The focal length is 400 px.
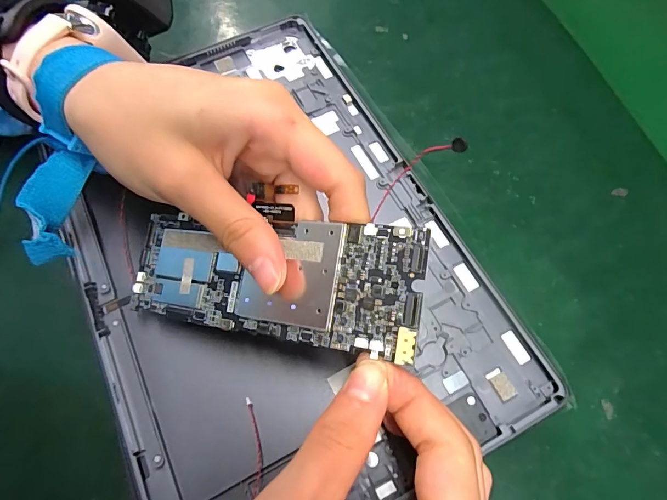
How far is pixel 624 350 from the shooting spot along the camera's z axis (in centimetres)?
20.7

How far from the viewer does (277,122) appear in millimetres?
134

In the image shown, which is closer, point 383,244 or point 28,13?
point 383,244

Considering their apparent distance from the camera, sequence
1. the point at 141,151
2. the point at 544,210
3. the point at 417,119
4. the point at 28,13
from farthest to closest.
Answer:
the point at 417,119 > the point at 544,210 > the point at 28,13 > the point at 141,151

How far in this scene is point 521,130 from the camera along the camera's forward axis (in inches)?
10.24

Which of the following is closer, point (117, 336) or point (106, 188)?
point (117, 336)

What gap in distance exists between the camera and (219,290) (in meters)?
0.161

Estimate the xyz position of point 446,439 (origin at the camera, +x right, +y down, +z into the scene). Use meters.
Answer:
(0.033, 0.056, 0.119)

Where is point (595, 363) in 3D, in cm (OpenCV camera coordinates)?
(13.2, 5.7, 20.3)

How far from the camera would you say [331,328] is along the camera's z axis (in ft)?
0.458

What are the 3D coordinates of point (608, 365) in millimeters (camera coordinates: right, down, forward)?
(138, 58, 204)

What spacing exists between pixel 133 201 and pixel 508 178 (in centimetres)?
21.5

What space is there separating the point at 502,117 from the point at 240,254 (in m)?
0.206

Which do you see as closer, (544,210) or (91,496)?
(91,496)

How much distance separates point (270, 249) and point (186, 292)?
47mm

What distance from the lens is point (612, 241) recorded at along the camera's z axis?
22.9 centimetres

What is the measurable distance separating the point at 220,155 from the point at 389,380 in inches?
3.76

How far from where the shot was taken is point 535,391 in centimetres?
16.9

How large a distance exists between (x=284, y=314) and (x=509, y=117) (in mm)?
209

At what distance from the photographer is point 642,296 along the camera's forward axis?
21.8cm

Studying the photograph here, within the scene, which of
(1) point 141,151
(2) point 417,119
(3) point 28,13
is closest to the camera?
(1) point 141,151

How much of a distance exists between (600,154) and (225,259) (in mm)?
238

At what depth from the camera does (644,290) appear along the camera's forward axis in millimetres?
219
